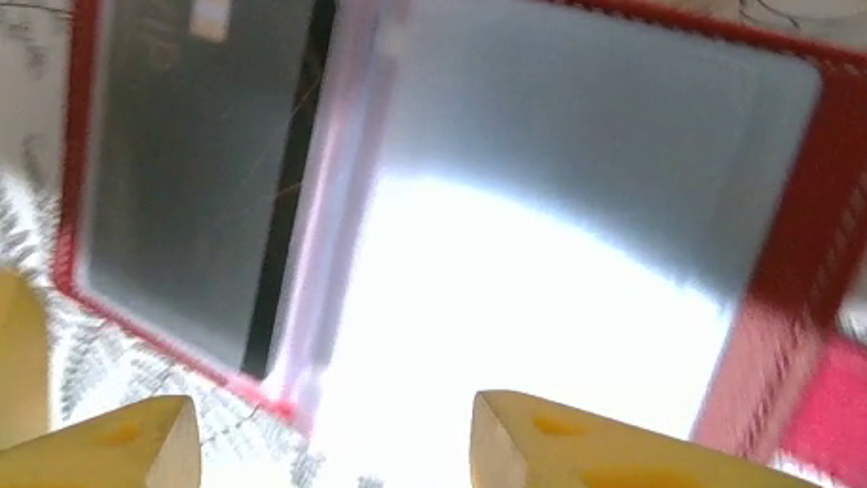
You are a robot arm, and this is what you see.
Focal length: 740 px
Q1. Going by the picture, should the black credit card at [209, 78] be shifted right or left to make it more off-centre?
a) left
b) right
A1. a

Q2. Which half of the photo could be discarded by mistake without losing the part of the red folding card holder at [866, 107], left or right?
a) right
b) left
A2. b

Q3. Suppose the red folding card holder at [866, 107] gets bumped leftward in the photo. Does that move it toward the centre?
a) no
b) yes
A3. b

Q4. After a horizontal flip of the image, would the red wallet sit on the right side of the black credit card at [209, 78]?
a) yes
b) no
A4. b

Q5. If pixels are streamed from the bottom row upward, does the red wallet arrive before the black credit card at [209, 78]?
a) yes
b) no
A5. a

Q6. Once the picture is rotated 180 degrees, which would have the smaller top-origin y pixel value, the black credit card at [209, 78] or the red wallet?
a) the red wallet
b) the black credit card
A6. a

